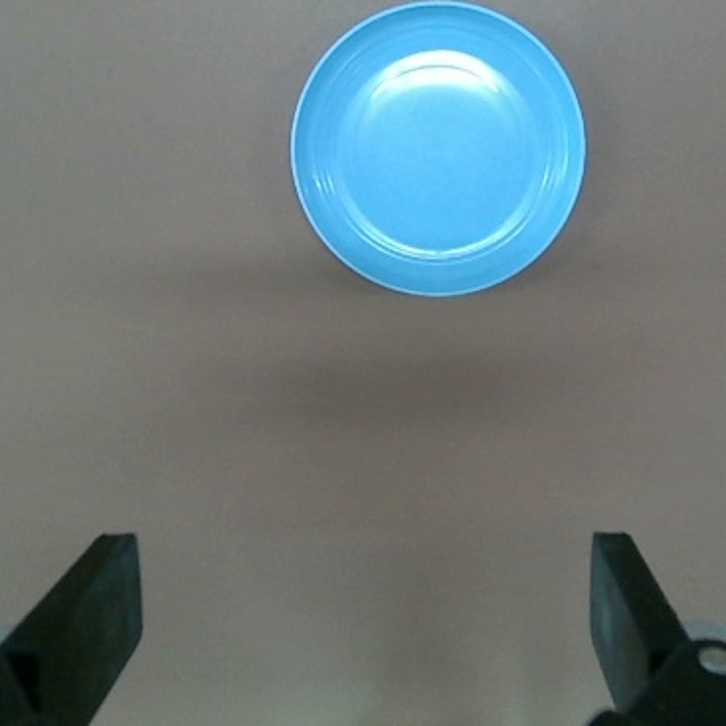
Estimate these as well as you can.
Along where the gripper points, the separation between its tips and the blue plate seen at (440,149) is 37.8 cm.
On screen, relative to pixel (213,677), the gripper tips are higher.
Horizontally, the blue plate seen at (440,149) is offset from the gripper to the right.
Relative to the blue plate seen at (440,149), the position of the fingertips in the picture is lower.
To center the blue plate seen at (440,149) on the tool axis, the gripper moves 2.7 cm right and 10.6 cm up.
